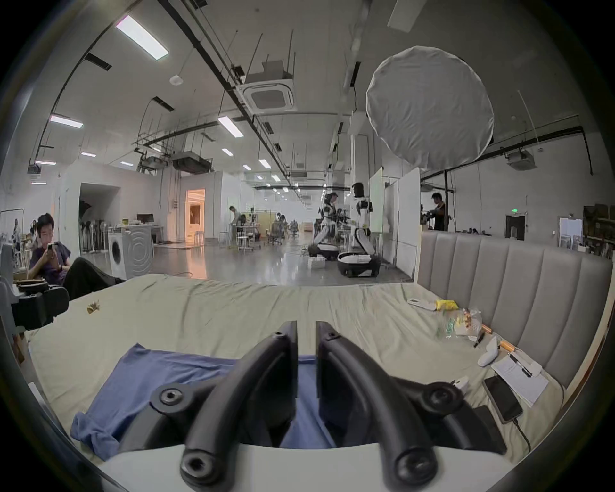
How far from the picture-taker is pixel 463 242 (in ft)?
2.107

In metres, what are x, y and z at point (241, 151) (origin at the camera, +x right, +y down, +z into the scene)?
(-2.886, -4.129, 6.924)

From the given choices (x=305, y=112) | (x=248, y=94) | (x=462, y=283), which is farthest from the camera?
(x=305, y=112)

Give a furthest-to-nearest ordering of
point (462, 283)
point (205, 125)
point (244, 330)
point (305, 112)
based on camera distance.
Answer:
1. point (305, 112)
2. point (205, 125)
3. point (462, 283)
4. point (244, 330)

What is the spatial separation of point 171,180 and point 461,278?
8.881 m

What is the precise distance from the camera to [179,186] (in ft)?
21.318

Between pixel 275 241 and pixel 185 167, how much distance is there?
481.1 centimetres

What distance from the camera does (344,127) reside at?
19.439 ft

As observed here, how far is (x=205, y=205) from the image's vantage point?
668.8 centimetres

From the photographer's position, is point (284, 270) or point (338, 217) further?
point (284, 270)

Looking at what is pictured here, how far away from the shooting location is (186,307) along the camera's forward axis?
0.662 m

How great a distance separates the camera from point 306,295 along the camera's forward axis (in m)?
0.928

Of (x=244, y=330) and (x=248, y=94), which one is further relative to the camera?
(x=248, y=94)

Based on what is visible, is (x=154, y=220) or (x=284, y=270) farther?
(x=154, y=220)

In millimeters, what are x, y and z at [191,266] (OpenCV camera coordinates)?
(-2569, 432, 3466)

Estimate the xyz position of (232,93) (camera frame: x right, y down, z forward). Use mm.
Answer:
(-1599, -3235, 2716)

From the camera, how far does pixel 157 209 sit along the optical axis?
5796mm

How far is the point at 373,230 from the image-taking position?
12.434ft

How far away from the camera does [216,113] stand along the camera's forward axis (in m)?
4.167

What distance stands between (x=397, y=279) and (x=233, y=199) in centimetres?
706.5

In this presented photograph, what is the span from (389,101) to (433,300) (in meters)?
1.196

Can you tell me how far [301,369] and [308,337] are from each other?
154 mm

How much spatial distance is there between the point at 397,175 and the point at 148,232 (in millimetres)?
7687
